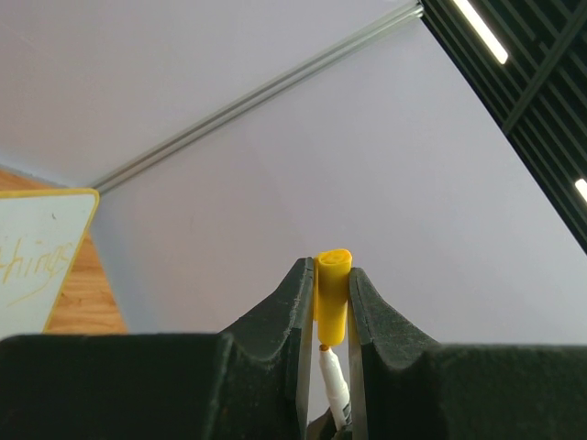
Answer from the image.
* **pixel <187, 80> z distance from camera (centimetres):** 85.0
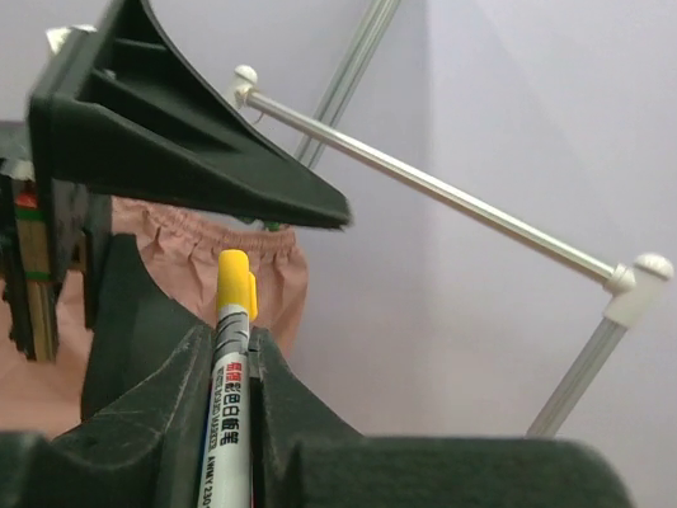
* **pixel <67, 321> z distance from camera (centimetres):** 61.3
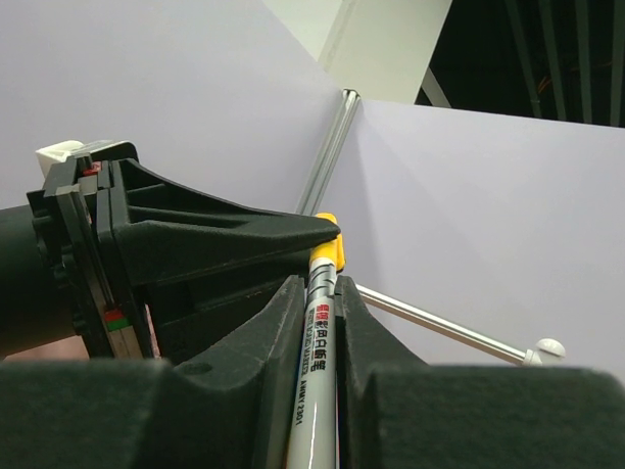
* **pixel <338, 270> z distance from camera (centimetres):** 16.7
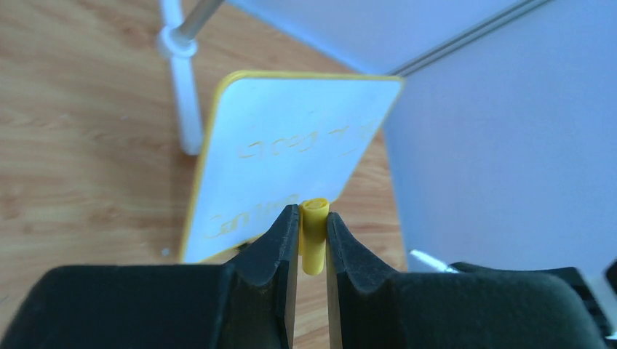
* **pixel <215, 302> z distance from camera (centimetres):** 3.4
